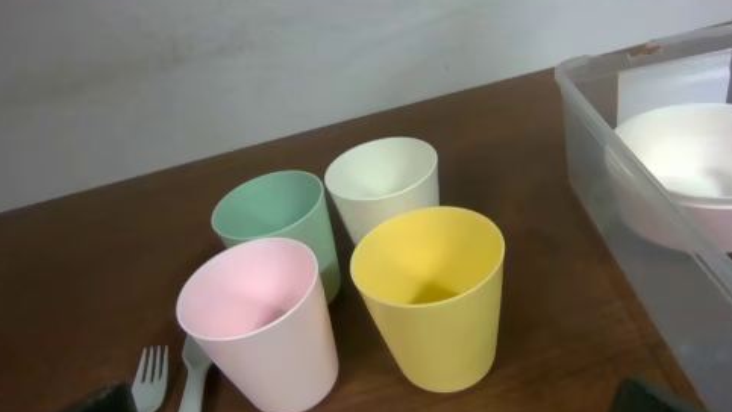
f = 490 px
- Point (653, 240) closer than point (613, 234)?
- Yes
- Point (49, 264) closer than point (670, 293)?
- No
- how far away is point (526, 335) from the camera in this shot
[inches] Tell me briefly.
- Along the camera's viewing axis, point (526, 335) is 12 inches out.
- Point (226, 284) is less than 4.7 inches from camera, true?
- No
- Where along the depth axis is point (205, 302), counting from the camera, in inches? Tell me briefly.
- The estimated depth of point (205, 302) from the camera is 11 inches.
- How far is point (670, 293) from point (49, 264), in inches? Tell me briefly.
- distance from point (670, 293) to point (49, 264) is roughly 22 inches
